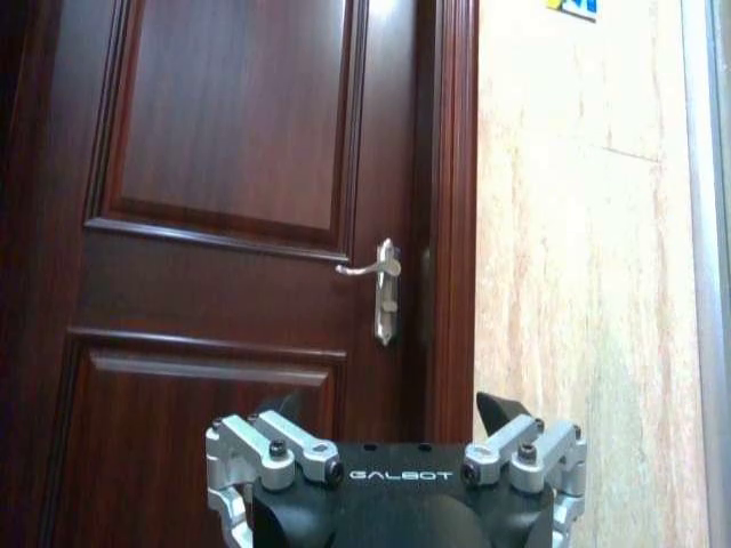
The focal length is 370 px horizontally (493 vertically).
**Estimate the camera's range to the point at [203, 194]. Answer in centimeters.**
Approx. 65 cm.

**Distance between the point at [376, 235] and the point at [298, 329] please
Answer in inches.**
Approx. 8 in.

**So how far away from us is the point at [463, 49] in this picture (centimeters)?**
Approx. 67 cm.

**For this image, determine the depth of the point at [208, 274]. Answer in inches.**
Approx. 25 in.

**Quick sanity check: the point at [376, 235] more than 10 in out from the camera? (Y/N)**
Y.

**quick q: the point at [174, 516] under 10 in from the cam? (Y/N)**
N.

